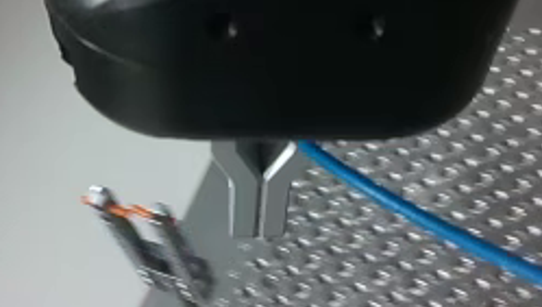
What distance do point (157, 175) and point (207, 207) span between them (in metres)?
0.918

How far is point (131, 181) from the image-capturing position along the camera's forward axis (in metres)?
1.328

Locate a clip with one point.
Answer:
(162, 249)

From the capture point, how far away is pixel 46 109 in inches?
59.58

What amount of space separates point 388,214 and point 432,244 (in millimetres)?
31

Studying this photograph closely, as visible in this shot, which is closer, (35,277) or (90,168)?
(35,277)

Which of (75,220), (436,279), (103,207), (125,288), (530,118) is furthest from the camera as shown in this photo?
(75,220)

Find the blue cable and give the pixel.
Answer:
(490, 249)

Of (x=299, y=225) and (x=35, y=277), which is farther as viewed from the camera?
(x=35, y=277)

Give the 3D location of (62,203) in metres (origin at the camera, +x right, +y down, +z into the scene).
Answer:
(-0.429, 0.102, 1.325)

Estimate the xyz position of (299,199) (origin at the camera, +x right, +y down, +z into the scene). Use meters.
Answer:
(0.018, 0.029, 0.422)

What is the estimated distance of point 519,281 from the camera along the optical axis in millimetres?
363

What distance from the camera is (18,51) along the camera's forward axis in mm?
1676

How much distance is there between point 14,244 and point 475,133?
108.1cm

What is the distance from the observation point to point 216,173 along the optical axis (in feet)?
1.473

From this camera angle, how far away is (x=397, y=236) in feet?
1.285

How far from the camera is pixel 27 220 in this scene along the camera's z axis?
1.311 meters

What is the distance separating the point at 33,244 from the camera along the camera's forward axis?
1.270 meters
